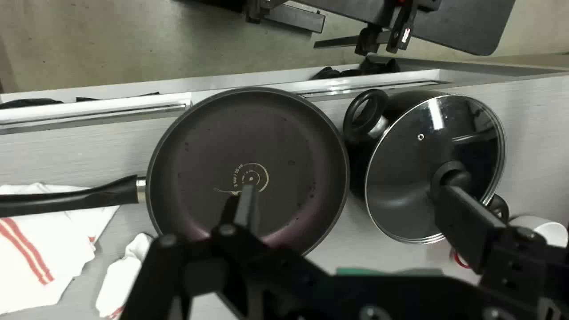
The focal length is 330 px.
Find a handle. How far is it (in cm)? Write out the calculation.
Position in the image: (358, 127)
Opposite edges: (349, 142), (376, 89)
Size in the image = √((376 - 349)² + (142 - 89)²) = 59 px
Actual size ≈ 9.1 cm
Distance from the camera = focal length · actual size / size in the image = 330 · 9.1 / 59 = 50.9 cm
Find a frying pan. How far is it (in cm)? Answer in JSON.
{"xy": [255, 137], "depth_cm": 53.6}
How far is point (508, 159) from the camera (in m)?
0.67
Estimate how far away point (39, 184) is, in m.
0.48
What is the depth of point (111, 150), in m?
0.49
